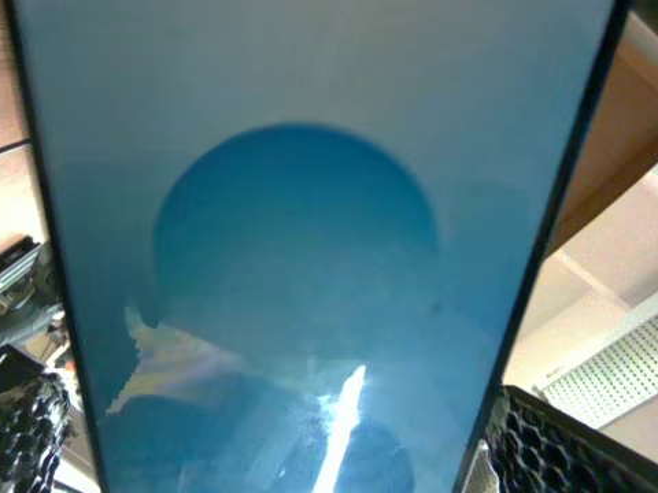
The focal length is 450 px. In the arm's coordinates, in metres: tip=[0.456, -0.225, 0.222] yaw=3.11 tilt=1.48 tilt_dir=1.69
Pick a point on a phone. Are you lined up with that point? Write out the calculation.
Phone: pixel (307, 151)
Where the gripper would land if it went straight down: (281, 404)
Error right in the image ≈ 0.047 m
Error up in the image ≈ 0.008 m
Image right, in the arm's axes = (cos(yaw), sin(yaw)) = (cos(3.11), sin(3.11)) = (-1.000, 0.032)
Image up, in the arm's axes = (-sin(yaw), cos(yaw)) = (-0.032, -1.000)
Move = error right × image right + error up × image up = 0.047 × (-1.000, 0.032) + 0.008 × (-0.032, -1.000) = (-0.047, -0.006) m
Goal = tip + move = (0.456, -0.225) + (-0.047, -0.006) = (0.409, -0.231) m
Length of the move = √((-0.047)² + (-0.006)²) = 0.047 m
Lined up (within 0.02 m)? 0.047 ≥ 0.02, so no
